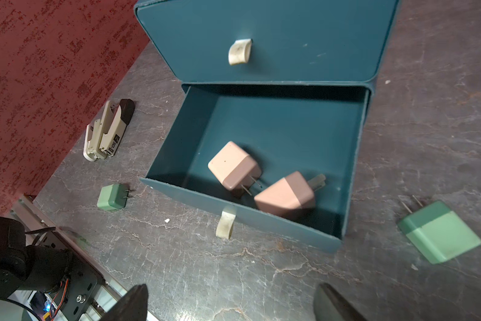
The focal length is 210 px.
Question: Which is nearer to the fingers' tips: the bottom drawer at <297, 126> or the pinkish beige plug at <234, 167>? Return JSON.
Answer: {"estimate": "pinkish beige plug"}

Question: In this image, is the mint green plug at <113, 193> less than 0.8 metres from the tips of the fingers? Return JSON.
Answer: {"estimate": true}

